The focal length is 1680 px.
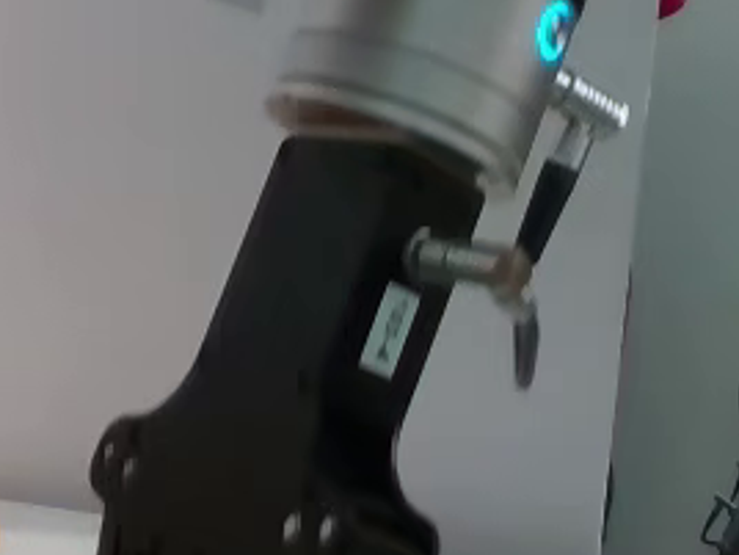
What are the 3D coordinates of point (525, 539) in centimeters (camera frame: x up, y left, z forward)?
(-13.1, -7.8, 83.7)

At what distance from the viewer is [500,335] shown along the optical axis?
2.714ft

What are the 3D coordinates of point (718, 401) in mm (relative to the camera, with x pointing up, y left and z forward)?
(-180, -505, 2425)

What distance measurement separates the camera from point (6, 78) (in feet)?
2.770

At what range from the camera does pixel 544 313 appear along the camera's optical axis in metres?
0.824

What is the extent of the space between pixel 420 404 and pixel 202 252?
0.435 ft

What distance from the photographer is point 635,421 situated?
2458 millimetres

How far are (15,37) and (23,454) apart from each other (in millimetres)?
211

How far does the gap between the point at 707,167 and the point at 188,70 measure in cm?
166.7

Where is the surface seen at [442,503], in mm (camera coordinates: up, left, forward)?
(-113, -37, 840)

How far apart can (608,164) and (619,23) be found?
2.68 inches

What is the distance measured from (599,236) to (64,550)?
293 millimetres

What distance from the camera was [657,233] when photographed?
7.938 feet

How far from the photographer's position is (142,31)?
0.833m

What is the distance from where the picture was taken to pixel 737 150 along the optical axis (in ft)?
7.828

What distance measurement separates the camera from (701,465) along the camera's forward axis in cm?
243.6

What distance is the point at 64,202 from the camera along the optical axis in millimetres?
847
